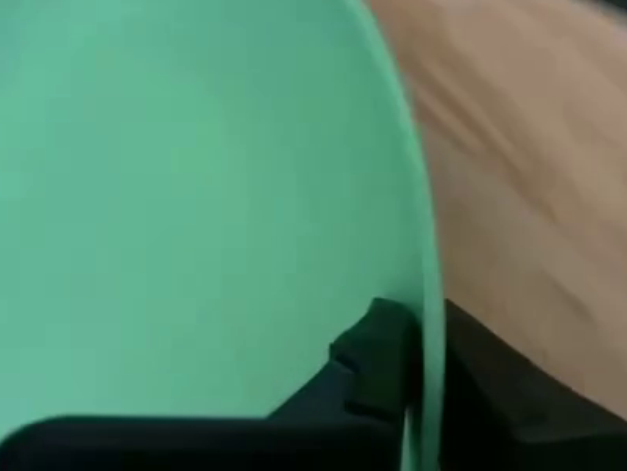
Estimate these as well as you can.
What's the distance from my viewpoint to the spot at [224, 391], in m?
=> 0.144 m
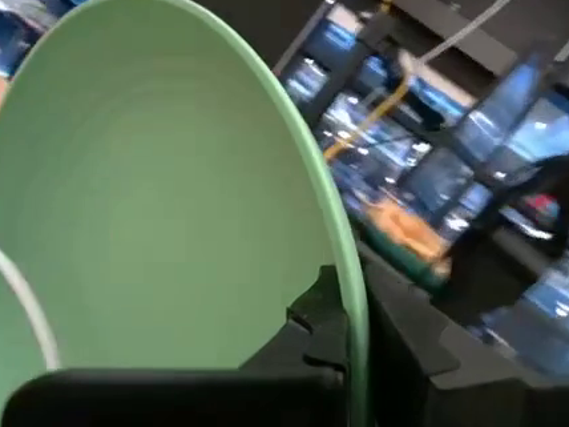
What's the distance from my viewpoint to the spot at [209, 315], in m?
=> 0.148 m
